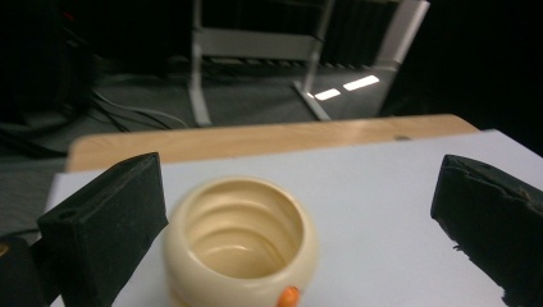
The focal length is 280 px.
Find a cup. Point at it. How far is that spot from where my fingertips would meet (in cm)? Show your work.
Where the fingertips would meet: at (295, 172), depth ≈ 11.4 cm
Cup: at (242, 244), depth ≈ 26.4 cm
Forward = object depth - fingertip depth = 26.4 - 11.4 = 15.0 cm
Right of the fingertips ≈ -3.7 cm
Down from the fingertips ≈ 7.9 cm
Total distance = √(forward² + right² + down²) = √(15.0² + (-3.7)² + 7.9²) = 17.4 cm
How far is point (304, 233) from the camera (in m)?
0.182
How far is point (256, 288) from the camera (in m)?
0.151
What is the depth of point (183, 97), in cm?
168.5
